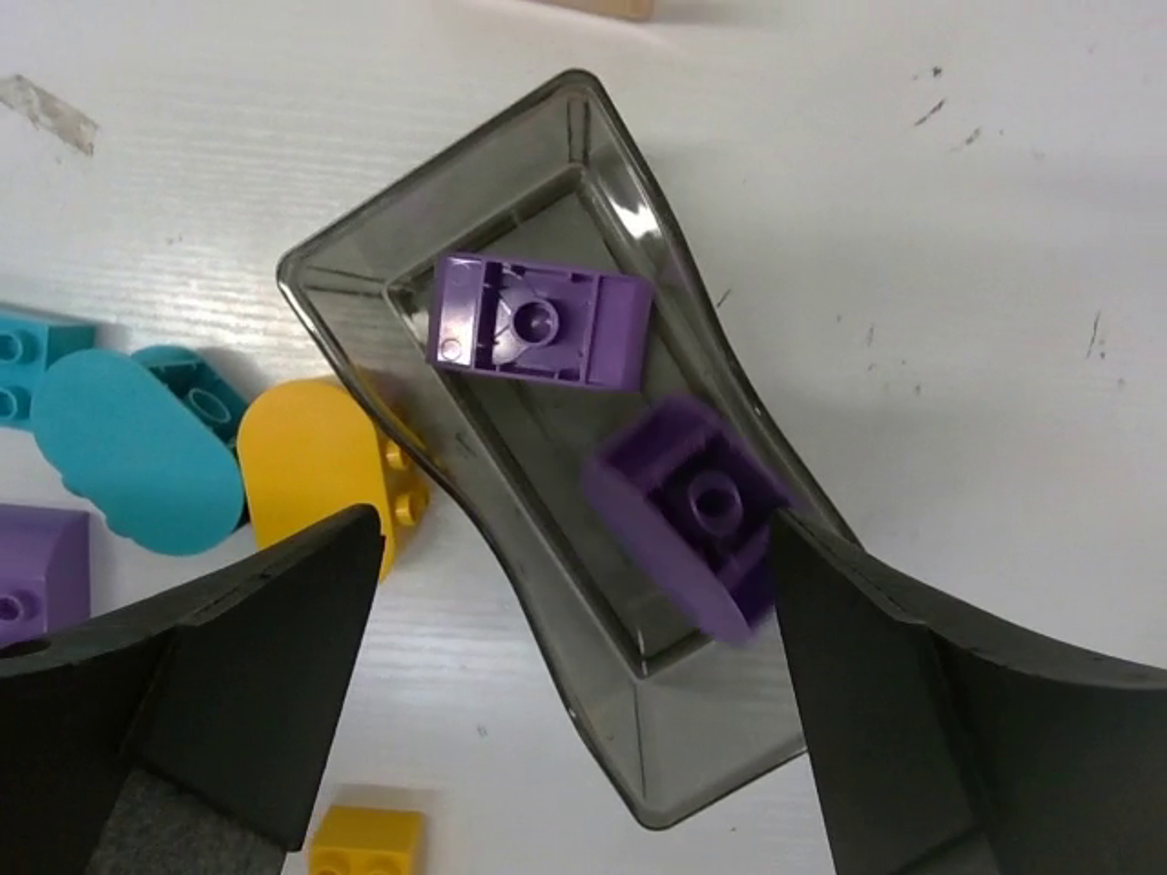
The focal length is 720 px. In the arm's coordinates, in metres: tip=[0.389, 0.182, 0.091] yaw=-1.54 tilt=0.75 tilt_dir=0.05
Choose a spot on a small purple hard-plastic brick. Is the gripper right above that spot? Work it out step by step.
Small purple hard-plastic brick: pixel (520, 319)
Going straight down, the gripper lands at: (584, 472)
Gap right in the picture ~ -0.017 m
Gap up in the picture ~ 0.044 m
Picture right, in the arm's axes = (cos(yaw), sin(yaw)) = (cos(-1.54), sin(-1.54)) = (0.031, -1.000)
Picture up, in the arm's axes = (-sin(yaw), cos(yaw)) = (1.000, 0.031)
Move = gap right * picture right + gap up * picture up = -0.017 * (0.031, -1.000) + 0.044 * (1.000, 0.031) = (0.043, 0.018) m
Target = tip + move = (0.389, 0.182) + (0.043, 0.018) = (0.432, 0.200) m
Length of the move = sqrt(0.043**2 + 0.018**2) = 0.047 m
Lined up (within 0.02 m)? 0.047 >= 0.02, so no
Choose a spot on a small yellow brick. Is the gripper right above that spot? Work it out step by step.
Small yellow brick: pixel (358, 839)
Going straight down, the gripper lands at: (584, 472)
Gap right in the picture ~ -0.072 m
Gap up in the picture ~ -0.121 m
Picture right, in the arm's axes = (cos(yaw), sin(yaw)) = (cos(-1.54), sin(-1.54)) = (0.031, -1.000)
Picture up, in the arm's axes = (-sin(yaw), cos(yaw)) = (1.000, 0.031)
Move = gap right * picture right + gap up * picture up = -0.072 * (0.031, -1.000) + (-0.121) * (1.000, 0.031) = (-0.123, 0.068) m
Target = tip + move = (0.389, 0.182) + (-0.123, 0.068) = (0.266, 0.250) m
Length of the move = sqrt((-0.123)**2 + 0.068**2) = 0.141 m
Lined up (within 0.02 m)? 0.141 >= 0.02, so no
